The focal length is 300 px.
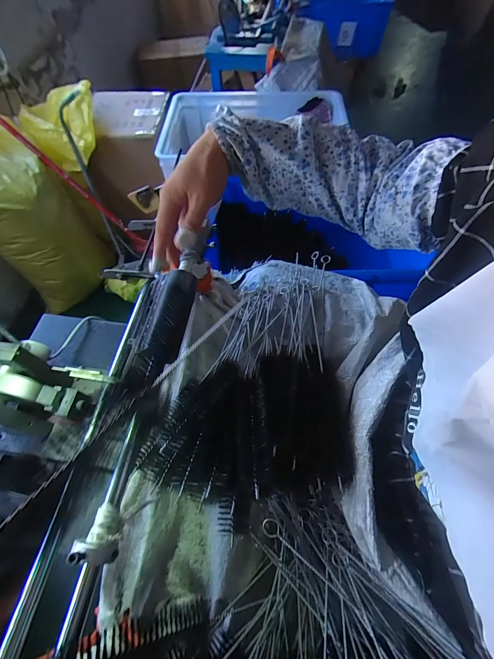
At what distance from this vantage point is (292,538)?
13.31 inches

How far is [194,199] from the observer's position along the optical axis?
295 mm

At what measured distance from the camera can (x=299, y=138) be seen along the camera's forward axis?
0.964 ft

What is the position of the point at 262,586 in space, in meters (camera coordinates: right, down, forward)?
(0.017, 0.284, 0.334)

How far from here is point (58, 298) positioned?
1.27 meters

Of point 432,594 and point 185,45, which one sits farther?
point 185,45

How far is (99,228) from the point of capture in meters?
1.33

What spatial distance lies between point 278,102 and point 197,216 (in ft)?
3.59

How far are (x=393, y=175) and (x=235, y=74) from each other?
1.19 metres

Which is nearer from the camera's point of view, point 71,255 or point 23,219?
point 23,219

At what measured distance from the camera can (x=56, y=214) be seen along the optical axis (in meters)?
1.06

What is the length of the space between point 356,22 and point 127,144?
65.24 inches

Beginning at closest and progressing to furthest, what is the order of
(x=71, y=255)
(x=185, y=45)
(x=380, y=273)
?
(x=380, y=273) → (x=71, y=255) → (x=185, y=45)

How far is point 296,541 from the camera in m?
0.34

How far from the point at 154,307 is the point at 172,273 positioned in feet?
0.16

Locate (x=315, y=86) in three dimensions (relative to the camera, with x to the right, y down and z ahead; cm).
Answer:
(25.0, -88.2, 109.8)

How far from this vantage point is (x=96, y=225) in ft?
4.30

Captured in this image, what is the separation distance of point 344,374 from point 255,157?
0.31 m

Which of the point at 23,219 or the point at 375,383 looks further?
the point at 23,219

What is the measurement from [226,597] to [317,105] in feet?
4.48

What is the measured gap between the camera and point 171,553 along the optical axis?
36.2 cm

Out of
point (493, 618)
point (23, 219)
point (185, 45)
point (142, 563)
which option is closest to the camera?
point (493, 618)

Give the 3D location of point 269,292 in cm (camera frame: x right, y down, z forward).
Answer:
(4.0, -6.5, 53.5)
